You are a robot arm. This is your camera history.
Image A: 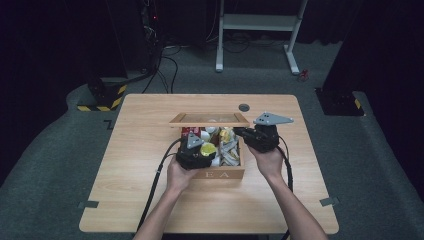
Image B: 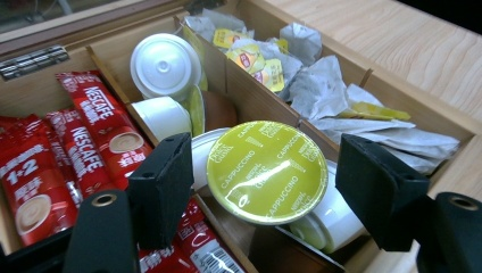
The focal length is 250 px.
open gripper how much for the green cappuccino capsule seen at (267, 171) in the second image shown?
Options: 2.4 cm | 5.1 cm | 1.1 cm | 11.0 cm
5.1 cm
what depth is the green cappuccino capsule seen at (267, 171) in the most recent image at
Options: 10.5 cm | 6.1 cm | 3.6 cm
10.5 cm
